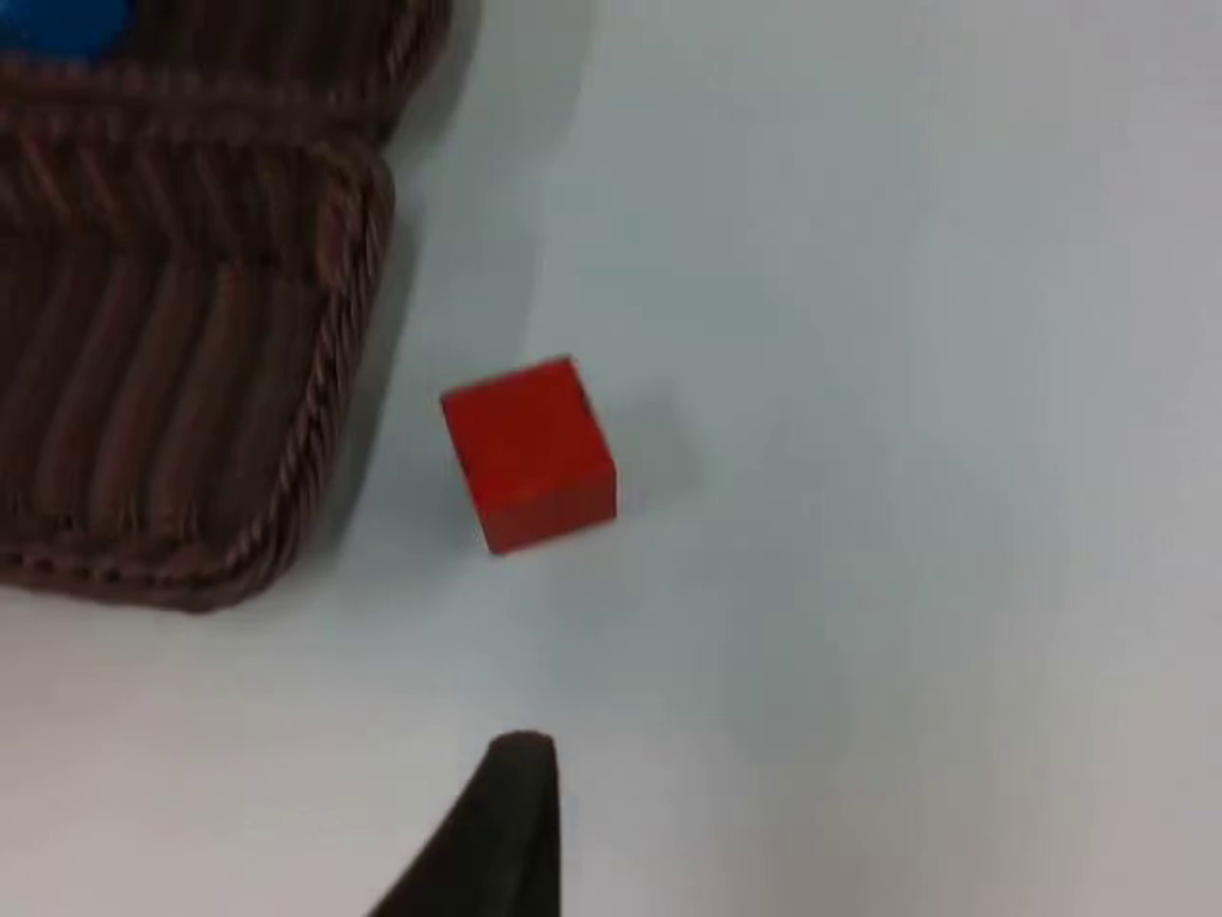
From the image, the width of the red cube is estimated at 48mm.
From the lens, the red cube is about 395mm away.
